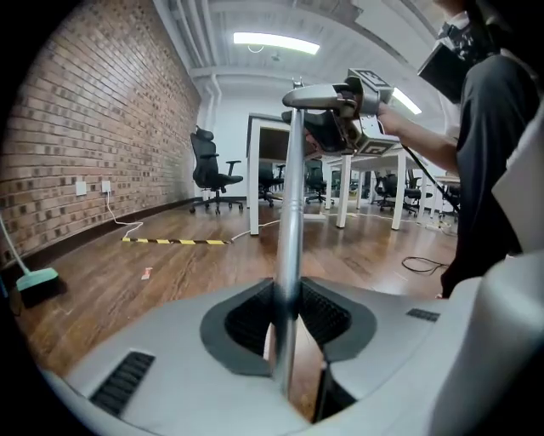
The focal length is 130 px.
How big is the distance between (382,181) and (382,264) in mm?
2980

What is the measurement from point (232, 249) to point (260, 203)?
165.1 centimetres

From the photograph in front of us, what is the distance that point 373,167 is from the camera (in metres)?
1.455

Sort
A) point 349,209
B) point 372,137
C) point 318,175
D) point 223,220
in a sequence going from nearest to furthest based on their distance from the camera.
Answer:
1. point 372,137
2. point 223,220
3. point 349,209
4. point 318,175

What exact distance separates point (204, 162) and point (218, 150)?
1227mm

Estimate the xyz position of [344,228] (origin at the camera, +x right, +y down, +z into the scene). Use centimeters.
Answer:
(54.6, 11.3, 98.3)

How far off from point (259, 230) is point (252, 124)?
2.285ft

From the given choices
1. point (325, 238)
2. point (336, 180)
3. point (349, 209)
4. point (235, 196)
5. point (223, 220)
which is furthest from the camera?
point (336, 180)

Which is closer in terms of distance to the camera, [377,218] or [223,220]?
[223,220]

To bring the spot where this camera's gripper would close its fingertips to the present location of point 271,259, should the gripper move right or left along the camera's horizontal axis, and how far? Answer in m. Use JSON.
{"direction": "left", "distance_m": 0.038}

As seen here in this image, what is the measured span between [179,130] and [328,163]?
7.941 ft

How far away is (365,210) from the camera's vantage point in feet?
6.072

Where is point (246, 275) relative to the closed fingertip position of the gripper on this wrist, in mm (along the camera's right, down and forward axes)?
(-122, 168, 325)

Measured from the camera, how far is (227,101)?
6.803 ft

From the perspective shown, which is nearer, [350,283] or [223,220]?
[350,283]

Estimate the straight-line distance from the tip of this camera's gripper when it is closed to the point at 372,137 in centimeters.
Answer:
19.7

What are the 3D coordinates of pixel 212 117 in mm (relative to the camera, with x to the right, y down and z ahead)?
(-1248, -1853, 1945)

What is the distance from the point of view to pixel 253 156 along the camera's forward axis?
28.49 inches

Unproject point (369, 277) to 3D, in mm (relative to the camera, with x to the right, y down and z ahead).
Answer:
(350, 240, 404)

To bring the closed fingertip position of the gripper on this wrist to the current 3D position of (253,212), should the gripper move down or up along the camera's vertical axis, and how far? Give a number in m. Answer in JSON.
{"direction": "up", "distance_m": 0.069}

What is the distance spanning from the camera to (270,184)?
79.65 inches

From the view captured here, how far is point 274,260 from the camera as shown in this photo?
0.546 m

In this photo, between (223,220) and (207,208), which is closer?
(223,220)

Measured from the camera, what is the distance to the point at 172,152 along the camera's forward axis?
4.987 feet

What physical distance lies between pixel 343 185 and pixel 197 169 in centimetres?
157.9

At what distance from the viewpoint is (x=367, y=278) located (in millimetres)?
399

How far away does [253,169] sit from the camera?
0.743 m
